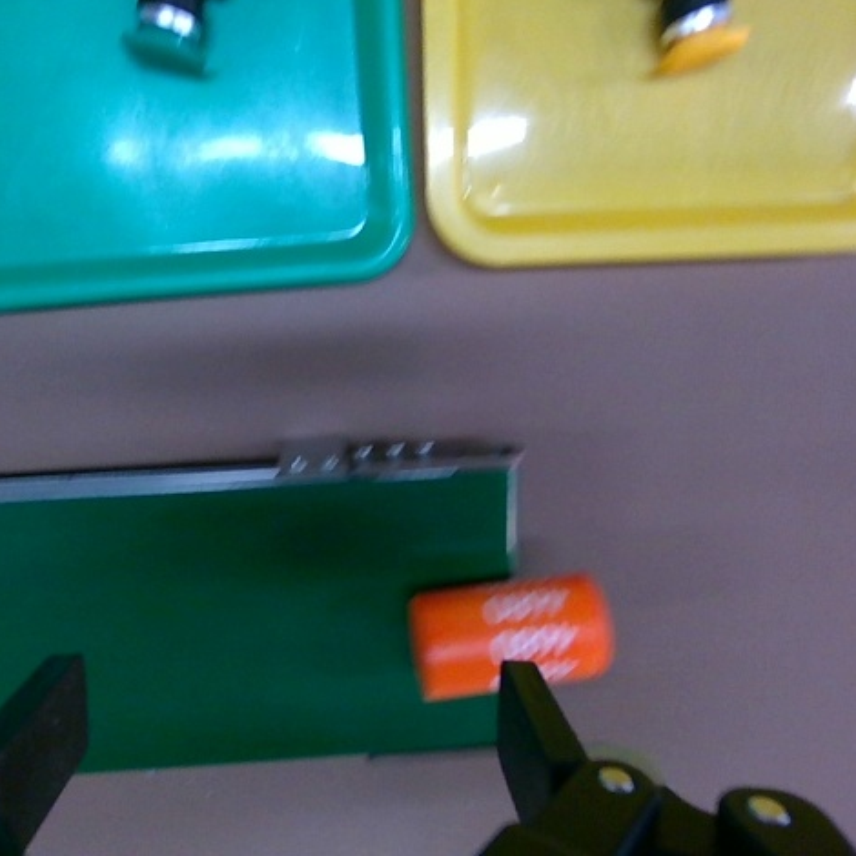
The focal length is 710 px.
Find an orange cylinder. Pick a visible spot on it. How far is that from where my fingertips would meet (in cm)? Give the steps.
Where the fingertips would meet: at (298, 678), depth ≈ 16.4 cm
Orange cylinder: at (552, 623), depth ≈ 32.1 cm
Forward = object depth − fingertip depth = 32.1 − 16.4 = 15.7 cm
Right of the fingertips ≈ 10.6 cm
Down from the fingertips ≈ 3.3 cm
Total distance = √(forward² + right² + down²) = √(15.7² + 10.6² + 3.3²) = 19.2 cm
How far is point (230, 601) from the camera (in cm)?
33.6
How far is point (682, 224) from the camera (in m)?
0.352
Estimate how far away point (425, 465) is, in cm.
32.6
